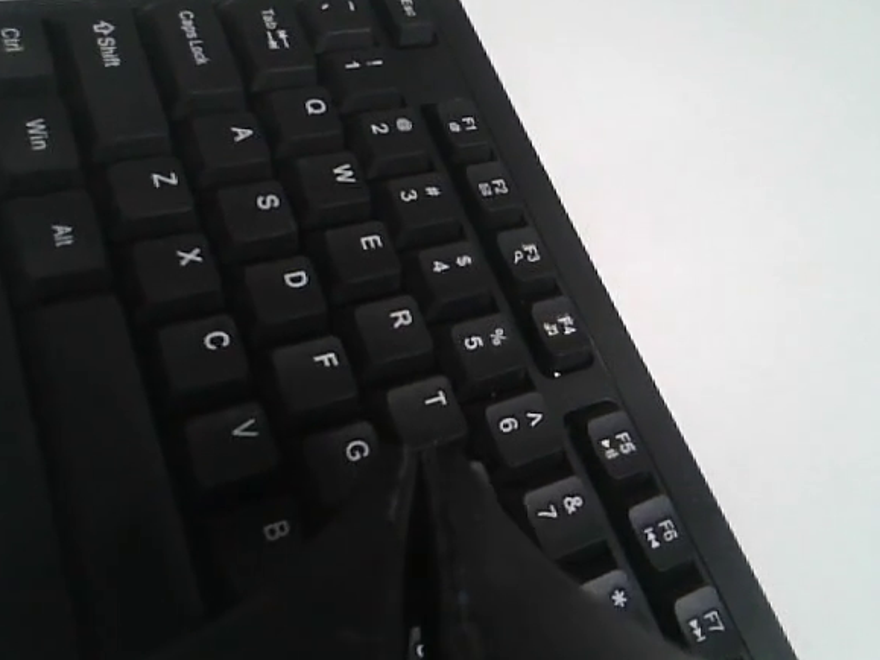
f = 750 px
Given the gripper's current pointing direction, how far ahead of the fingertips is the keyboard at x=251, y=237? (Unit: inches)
2.0 inches
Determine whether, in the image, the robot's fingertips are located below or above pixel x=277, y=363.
below
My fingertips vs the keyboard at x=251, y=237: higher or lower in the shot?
lower
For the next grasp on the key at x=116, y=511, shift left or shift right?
left
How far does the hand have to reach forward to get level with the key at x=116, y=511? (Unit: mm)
8 millimeters
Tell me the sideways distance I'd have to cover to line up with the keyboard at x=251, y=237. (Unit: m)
left 0.033 meters
